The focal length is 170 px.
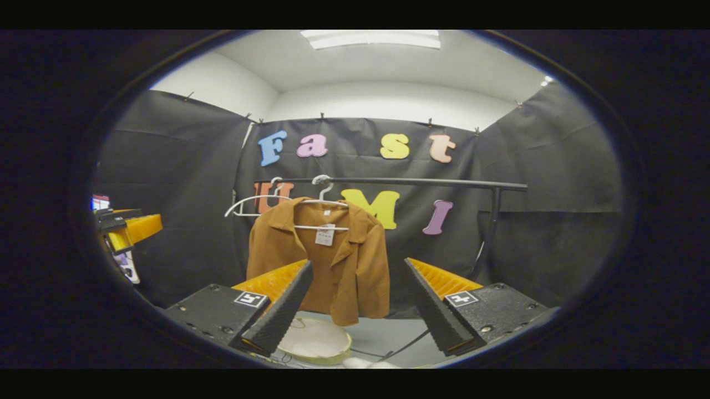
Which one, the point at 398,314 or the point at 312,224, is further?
the point at 398,314

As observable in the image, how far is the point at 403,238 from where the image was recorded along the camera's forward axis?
103.5cm

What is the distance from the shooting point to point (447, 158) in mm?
988

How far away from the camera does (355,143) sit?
1.060m

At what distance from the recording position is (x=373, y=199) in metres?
1.084

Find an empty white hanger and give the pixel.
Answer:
(249, 201)

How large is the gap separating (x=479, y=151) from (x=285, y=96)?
2.027 metres

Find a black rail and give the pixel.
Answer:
(411, 182)

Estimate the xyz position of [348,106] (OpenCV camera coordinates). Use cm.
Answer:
(-6.6, -109.5, 120.6)

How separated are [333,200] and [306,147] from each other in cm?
46.5

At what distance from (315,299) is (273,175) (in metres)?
0.922

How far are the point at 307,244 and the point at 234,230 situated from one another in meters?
0.831

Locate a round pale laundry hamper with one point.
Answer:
(316, 341)

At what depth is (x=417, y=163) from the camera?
102.1cm

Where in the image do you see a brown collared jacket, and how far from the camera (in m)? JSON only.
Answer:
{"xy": [338, 260], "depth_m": 0.467}

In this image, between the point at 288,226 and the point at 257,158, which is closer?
the point at 288,226

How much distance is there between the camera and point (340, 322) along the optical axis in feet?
1.536

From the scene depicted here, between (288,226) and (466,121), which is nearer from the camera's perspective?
(288,226)

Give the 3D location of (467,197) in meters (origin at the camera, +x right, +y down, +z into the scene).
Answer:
(0.780, -0.121, 0.959)

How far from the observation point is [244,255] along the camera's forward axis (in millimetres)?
983

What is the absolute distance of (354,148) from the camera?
106.4cm
